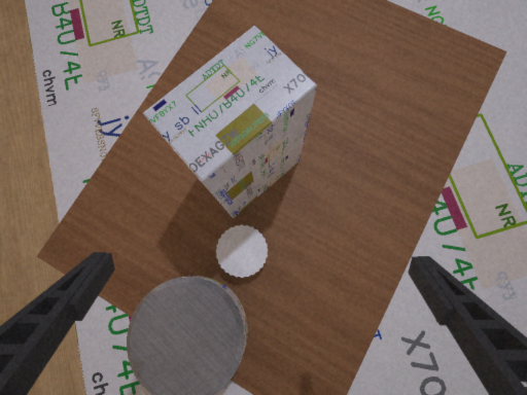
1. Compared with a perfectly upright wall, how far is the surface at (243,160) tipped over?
0°
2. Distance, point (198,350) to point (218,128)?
15.6 cm
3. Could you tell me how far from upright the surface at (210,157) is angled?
90°
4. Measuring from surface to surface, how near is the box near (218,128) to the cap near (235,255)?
0.9 cm
